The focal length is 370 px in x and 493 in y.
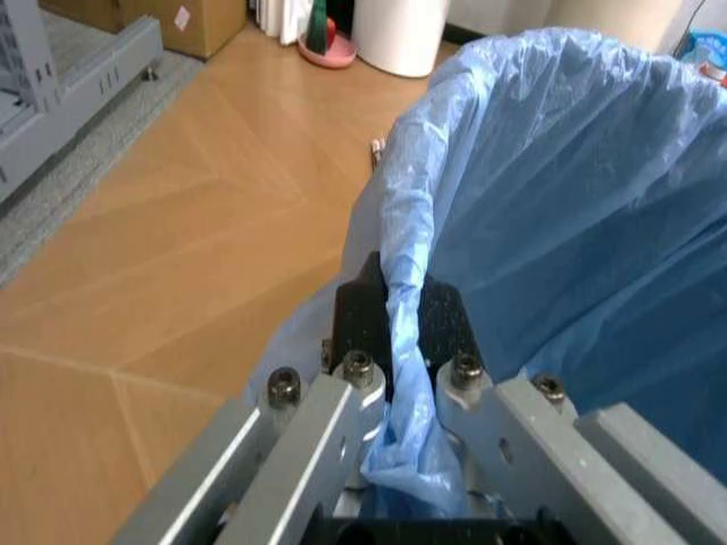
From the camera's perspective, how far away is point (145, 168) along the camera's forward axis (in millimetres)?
756

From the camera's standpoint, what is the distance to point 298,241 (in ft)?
2.370

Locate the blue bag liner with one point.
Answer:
[545, 216]

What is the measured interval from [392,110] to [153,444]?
96.7cm

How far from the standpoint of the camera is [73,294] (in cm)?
55.1

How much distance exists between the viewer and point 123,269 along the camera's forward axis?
0.596 metres

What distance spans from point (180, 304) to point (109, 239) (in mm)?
172

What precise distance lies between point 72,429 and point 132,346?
0.104 meters

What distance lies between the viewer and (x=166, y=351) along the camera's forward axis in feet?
1.735

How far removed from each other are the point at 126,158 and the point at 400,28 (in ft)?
3.051

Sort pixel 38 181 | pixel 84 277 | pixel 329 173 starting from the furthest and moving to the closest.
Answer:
pixel 329 173 → pixel 38 181 → pixel 84 277

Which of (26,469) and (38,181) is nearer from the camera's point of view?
(26,469)

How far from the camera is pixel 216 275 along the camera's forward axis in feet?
2.070

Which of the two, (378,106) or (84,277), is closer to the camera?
(84,277)

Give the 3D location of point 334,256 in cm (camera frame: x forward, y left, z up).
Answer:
(71.2, 5.1, 2.6)

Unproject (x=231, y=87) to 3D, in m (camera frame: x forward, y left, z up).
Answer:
(1.037, 0.367, 0.394)

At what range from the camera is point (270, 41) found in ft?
4.238

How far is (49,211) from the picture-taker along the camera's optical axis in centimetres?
63.3
